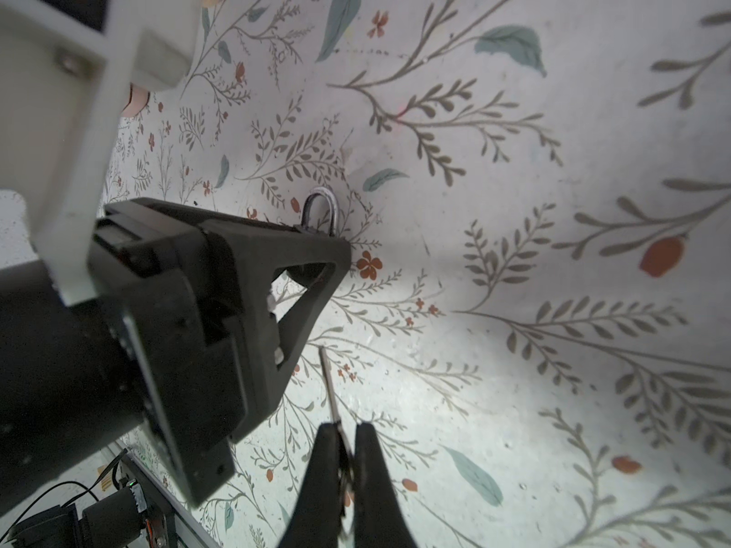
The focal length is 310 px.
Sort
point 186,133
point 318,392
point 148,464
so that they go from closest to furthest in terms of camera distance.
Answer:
point 318,392 → point 186,133 → point 148,464

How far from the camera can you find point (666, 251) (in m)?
0.091

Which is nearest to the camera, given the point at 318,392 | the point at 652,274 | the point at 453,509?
the point at 652,274

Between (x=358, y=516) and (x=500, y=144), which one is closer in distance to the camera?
(x=358, y=516)

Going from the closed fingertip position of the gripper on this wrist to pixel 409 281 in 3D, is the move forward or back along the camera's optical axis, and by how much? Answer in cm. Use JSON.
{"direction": "forward", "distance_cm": 4.5}

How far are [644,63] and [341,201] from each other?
0.116 m

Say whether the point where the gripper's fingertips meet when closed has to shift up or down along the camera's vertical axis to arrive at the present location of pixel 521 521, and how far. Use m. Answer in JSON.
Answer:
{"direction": "down", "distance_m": 0.039}

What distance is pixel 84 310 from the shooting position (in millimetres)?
75

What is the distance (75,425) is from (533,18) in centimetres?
17.3

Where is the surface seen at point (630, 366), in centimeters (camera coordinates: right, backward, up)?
(7.9, -9.8, -2.6)

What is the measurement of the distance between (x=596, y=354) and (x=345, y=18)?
0.169 m

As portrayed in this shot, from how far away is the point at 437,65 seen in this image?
12.3 centimetres

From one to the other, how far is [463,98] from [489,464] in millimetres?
134

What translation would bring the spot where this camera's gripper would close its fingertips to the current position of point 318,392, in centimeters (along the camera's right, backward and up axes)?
(-2.2, -8.9, -1.9)

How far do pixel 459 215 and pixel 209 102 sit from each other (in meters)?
0.217

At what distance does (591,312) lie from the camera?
0.102 meters

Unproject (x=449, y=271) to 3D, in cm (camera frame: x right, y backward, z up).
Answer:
(3.4, -12.8, 0.1)

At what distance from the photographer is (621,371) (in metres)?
0.099

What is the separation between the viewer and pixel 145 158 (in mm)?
320

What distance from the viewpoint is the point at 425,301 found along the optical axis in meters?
0.136

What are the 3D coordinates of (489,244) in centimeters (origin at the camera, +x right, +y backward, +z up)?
(4.6, -11.8, 1.1)

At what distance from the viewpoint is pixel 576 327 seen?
105mm

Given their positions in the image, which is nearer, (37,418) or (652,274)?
(37,418)

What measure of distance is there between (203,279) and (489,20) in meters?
0.128

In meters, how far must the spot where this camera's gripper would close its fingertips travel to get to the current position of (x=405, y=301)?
0.064

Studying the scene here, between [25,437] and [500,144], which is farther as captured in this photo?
[500,144]

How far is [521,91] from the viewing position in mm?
107
